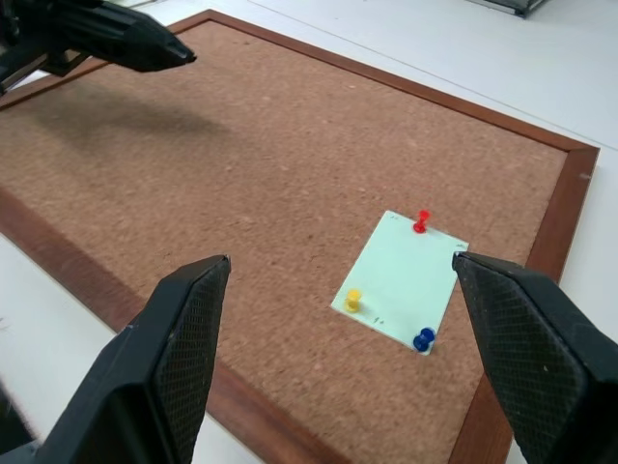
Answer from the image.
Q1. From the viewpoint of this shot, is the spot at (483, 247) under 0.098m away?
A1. no

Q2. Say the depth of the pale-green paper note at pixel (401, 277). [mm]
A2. 200mm

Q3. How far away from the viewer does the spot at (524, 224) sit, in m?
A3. 0.229m

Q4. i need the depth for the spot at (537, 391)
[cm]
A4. 6.8cm

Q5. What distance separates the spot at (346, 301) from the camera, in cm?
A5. 18.9cm

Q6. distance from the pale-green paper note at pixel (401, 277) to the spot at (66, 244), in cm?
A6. 18.3cm

